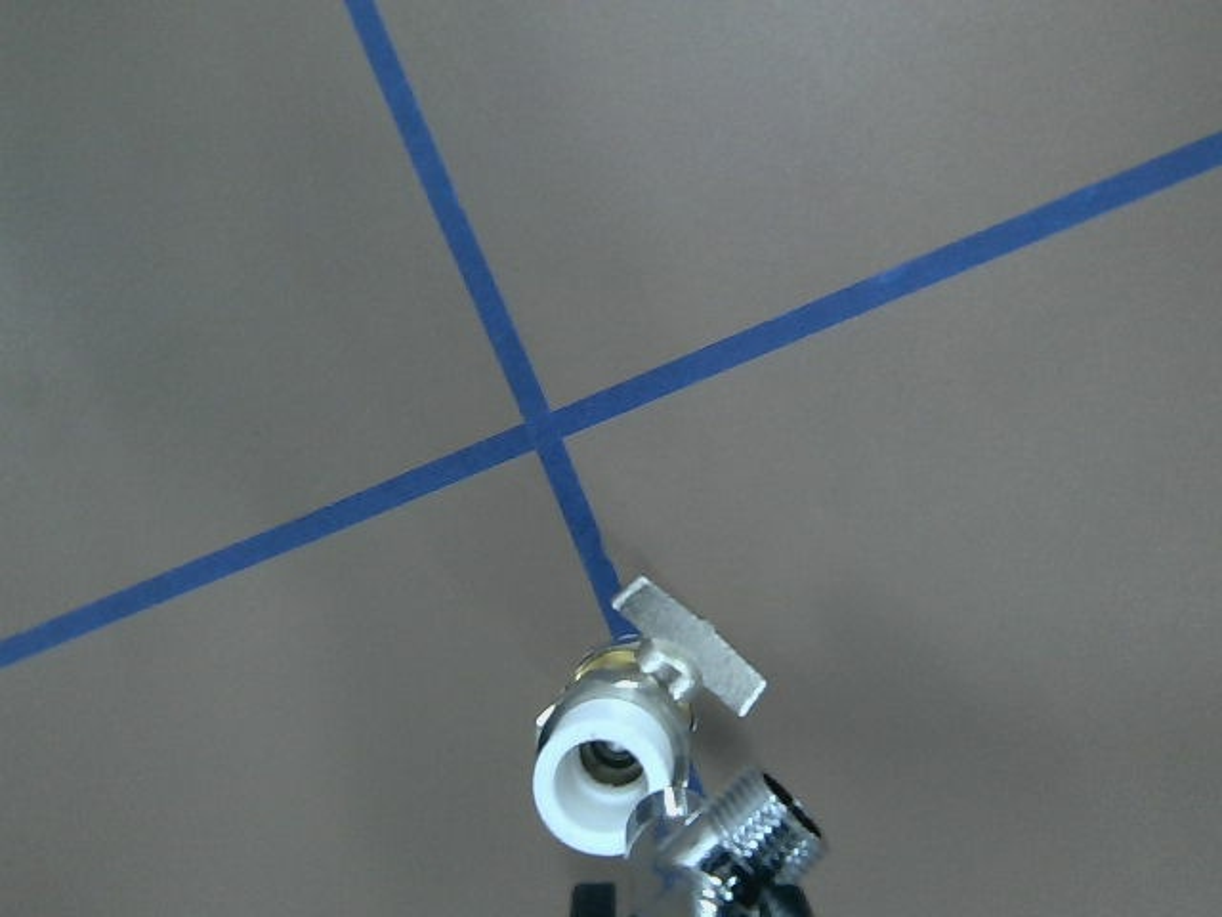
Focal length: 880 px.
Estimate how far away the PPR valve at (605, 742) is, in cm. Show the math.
Physical size: about 6.9 cm
Edges: (542, 818), (708, 623)
Apparent size = sqrt((708 - 542)^2 + (818 - 623)^2) = 256 px
Depth = focal length * physical size / apparent size = 880 * 6.9 / 256 = 23.7 cm
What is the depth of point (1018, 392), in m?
0.283
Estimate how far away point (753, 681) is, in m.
0.247
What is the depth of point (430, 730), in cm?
31.6
